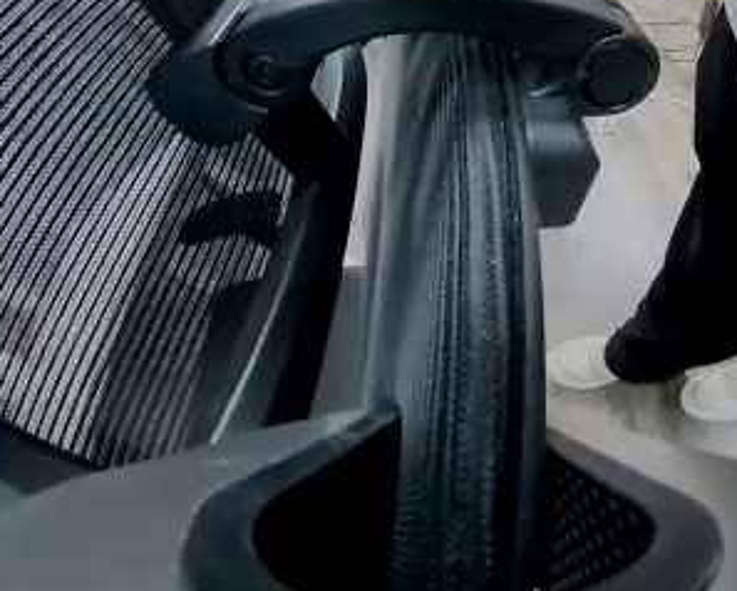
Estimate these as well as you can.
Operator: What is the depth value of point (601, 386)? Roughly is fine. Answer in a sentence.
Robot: Relative to the camera, point (601, 386) sits at a depth of 28 inches.
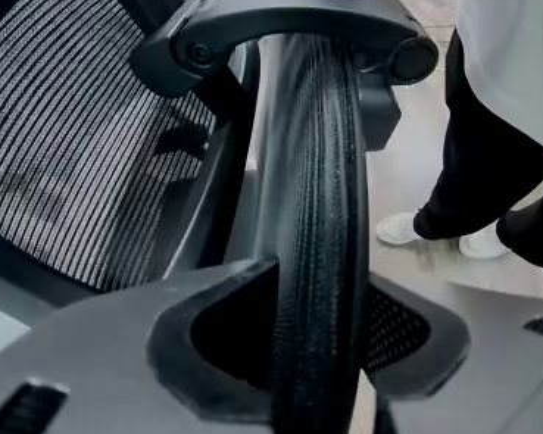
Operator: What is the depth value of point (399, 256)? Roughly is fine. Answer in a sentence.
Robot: Relative to the camera, point (399, 256) sits at a depth of 30 inches.
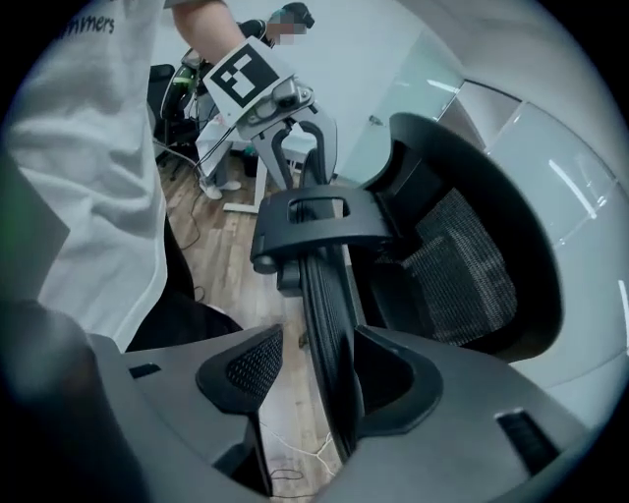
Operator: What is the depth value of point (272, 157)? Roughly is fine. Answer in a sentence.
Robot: Relative to the camera, point (272, 157) sits at a depth of 7 inches.
